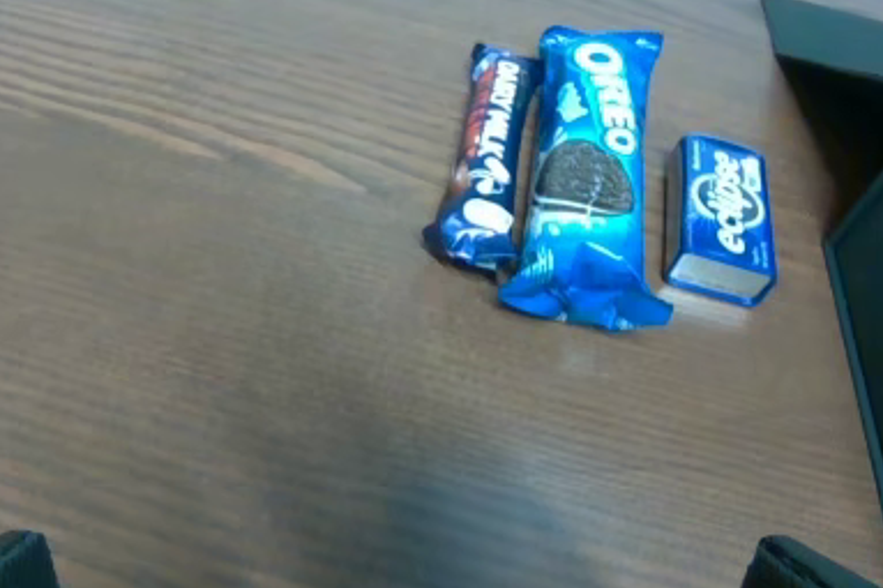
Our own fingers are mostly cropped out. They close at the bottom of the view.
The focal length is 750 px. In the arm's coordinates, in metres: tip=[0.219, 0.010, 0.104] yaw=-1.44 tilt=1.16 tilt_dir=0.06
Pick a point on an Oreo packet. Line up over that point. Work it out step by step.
Oreo packet: at (579, 284)
Spot straight below the gripper: below the picture
Offset right in the picture ≈ 0.081 m
Offset up in the picture ≈ 0.140 m
Picture right, in the arm's axes = (cos(yaw), sin(yaw)) = (cos(-1.44), sin(-1.44)) = (0.130, -0.991)
Picture up, in the arm's axes = (-sin(yaw), cos(yaw)) = (0.991, 0.130)
Move = offset right * picture right + offset up * picture up = 0.081 * (0.130, -0.991) + 0.140 * (0.991, 0.130) = (0.149, -0.062) m
New position = tip + move = (0.219, 0.010) + (0.149, -0.062) = (0.368, -0.052) m
Distance to move = sqrt(0.149^2 + (-0.062)^2) = 0.161 m
Lined up to begin with (within 0.02 m)? 0.161 >= 0.02, so no
